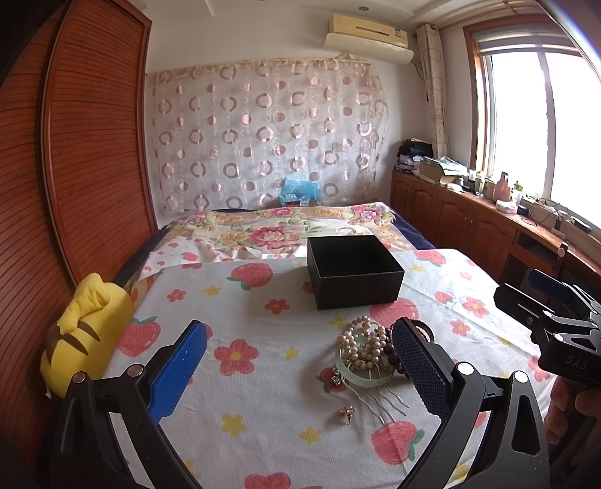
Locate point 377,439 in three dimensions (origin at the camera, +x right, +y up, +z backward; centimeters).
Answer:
(7.3, -17.3, -15.8)

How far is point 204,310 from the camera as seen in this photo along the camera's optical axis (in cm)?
32.1

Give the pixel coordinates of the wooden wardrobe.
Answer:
(86, 151)

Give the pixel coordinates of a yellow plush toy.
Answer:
[83, 331]

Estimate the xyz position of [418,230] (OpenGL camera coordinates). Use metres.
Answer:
(1.070, 0.235, -1.894)

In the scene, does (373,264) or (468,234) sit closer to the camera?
(373,264)

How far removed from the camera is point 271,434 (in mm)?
169

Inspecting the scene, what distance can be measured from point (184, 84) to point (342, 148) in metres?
1.652

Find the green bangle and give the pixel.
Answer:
[360,380]

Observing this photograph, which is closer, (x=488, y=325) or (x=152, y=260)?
(x=488, y=325)

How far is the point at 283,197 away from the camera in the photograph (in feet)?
6.876

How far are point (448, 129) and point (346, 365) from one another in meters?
2.401

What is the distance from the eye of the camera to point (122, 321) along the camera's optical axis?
46.0 centimetres

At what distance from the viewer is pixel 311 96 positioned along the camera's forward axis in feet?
5.747

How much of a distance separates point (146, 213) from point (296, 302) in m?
1.191

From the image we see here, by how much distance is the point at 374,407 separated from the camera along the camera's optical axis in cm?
19.0

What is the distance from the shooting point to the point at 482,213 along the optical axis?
1132 millimetres

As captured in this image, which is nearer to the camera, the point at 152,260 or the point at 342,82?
the point at 152,260

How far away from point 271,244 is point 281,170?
3.926 ft

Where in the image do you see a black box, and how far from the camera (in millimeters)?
[355, 277], 303 millimeters

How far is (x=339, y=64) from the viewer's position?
159.9cm
